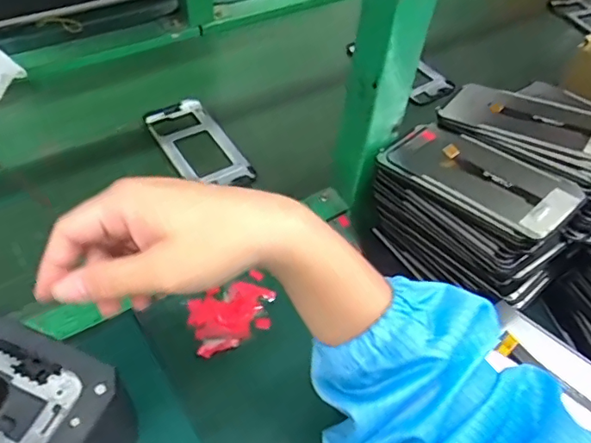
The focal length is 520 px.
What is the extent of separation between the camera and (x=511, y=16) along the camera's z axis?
1004 millimetres

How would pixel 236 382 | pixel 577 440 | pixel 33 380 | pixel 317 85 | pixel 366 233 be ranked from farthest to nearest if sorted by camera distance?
pixel 317 85, pixel 366 233, pixel 236 382, pixel 33 380, pixel 577 440

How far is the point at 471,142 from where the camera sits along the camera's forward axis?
49.1 centimetres

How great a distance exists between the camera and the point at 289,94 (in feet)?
2.662

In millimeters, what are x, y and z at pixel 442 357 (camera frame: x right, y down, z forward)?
(80, 74, 285)

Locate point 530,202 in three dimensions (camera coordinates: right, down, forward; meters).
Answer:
(0.191, -0.016, 0.428)

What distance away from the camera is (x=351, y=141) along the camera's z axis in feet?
1.660

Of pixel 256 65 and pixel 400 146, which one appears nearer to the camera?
pixel 400 146

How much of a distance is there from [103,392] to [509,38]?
0.994 meters

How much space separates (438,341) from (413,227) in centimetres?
21.5

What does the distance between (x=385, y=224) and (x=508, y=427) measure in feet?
0.801

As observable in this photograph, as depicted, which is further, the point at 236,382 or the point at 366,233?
the point at 366,233

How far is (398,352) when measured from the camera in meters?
0.292

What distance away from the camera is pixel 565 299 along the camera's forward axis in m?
0.482

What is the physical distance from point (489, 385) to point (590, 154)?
9.40 inches

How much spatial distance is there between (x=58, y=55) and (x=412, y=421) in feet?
2.081

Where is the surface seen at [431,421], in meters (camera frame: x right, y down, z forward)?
(0.077, 0.113, 0.298)

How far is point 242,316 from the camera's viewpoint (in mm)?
462

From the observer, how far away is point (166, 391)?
1.376 feet

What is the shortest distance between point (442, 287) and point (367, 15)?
0.223 meters

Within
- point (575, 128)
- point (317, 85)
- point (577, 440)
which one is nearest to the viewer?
point (577, 440)

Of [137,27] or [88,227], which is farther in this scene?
[137,27]

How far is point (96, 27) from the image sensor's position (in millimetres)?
748
